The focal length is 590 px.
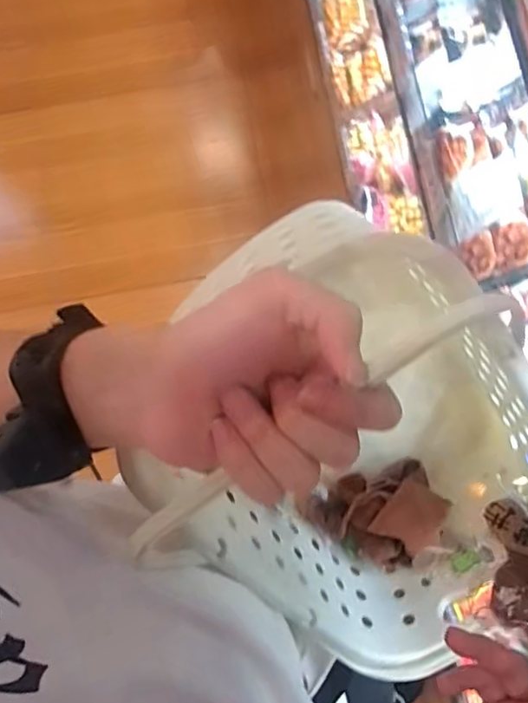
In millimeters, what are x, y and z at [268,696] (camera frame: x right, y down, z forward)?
(5, 233, 363)

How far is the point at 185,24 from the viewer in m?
2.004

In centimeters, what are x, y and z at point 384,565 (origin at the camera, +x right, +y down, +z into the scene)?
(12.6, 22.4, 56.3)

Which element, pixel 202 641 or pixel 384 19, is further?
pixel 384 19

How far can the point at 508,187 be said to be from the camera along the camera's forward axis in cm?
74.1

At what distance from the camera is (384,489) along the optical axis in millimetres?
554

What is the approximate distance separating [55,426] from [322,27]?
1.178 metres

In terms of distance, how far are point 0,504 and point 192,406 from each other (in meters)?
0.103

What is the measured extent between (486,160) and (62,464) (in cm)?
66.6

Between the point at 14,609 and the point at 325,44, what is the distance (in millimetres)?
1237

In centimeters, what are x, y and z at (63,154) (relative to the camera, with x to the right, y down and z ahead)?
(-56.7, -54.0, 192.7)

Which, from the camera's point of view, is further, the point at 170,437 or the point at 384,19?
the point at 384,19

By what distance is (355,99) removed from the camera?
118.0 centimetres

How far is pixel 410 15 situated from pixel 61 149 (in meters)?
1.275

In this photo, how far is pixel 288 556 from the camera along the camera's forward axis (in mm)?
480

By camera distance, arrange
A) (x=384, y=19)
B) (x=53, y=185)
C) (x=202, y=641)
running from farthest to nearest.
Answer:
1. (x=53, y=185)
2. (x=384, y=19)
3. (x=202, y=641)

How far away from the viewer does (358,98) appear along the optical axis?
46.28 inches

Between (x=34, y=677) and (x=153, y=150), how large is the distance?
1784 mm

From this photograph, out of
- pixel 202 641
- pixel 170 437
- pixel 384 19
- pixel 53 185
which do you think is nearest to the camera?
pixel 170 437

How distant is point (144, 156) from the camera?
186.3cm

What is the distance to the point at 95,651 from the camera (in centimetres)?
24.5

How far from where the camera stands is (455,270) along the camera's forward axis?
31.0 cm
